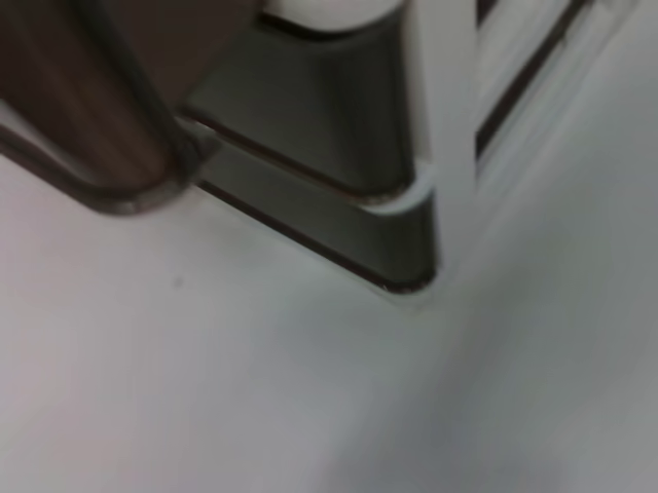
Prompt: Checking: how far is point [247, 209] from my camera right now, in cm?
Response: 35.7

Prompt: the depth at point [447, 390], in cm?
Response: 31.5

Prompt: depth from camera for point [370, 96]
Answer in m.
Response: 0.188

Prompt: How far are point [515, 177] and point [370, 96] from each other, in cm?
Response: 18.2

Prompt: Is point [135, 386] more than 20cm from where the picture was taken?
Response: yes

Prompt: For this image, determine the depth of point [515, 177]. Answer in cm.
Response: 34.5

